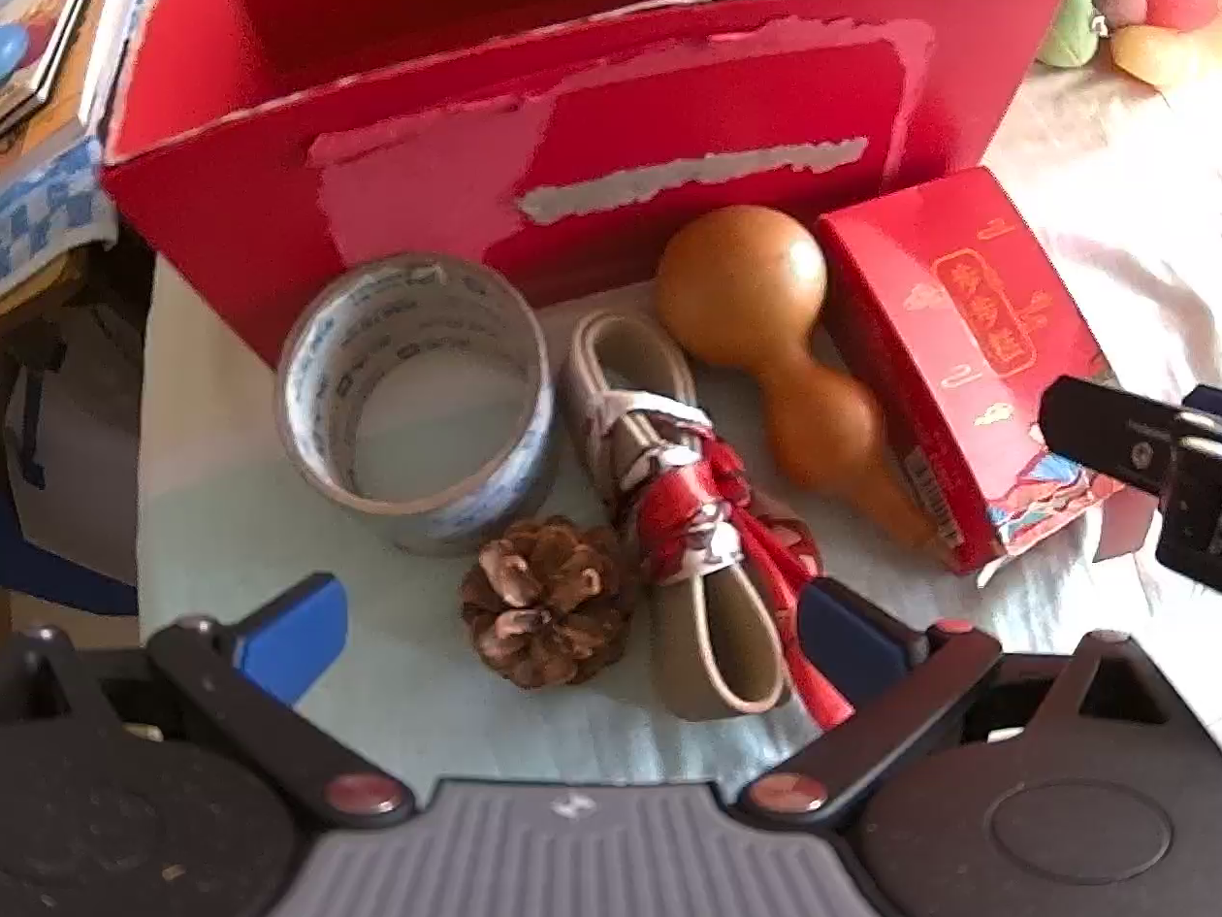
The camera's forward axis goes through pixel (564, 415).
Along the camera axes (x right, y up, z backward), how far is the pine cone from the camera in each direction? Give signed values in cm. (-1.0, -5.6, -20.1)
If the camera's axes are x right, y up, z backward, what are the coordinates of the brown gourd relative to the camera, in cm? (6.3, 1.9, -22.4)
